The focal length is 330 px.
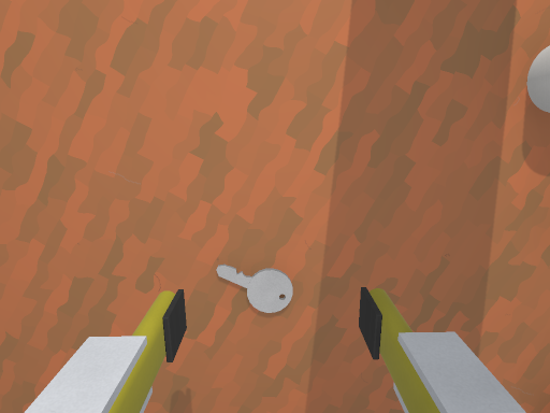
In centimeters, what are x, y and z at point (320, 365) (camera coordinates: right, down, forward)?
(3.0, 10.3, 21.6)

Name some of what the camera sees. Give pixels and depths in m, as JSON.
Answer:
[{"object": "key", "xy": [262, 287], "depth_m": 0.201}]

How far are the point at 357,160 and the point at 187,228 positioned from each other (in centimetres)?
10.6

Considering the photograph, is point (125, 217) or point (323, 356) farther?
point (323, 356)

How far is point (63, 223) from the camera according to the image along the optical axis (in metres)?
0.191

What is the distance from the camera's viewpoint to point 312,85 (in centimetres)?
18.2

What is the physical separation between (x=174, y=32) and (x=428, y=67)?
137 millimetres

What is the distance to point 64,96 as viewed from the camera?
0.177 m

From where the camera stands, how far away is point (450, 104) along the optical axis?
0.187 metres

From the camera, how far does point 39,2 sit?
0.168m

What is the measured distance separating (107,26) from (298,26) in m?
0.098

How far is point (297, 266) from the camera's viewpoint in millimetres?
202

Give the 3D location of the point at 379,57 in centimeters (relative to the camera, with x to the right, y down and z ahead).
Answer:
(5.7, -8.0, 18.0)

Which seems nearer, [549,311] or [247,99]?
[247,99]

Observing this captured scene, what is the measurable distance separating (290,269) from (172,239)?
7.2cm

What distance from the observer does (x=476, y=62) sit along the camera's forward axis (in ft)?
0.600

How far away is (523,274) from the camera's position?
0.688 feet

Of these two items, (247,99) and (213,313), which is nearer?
(247,99)
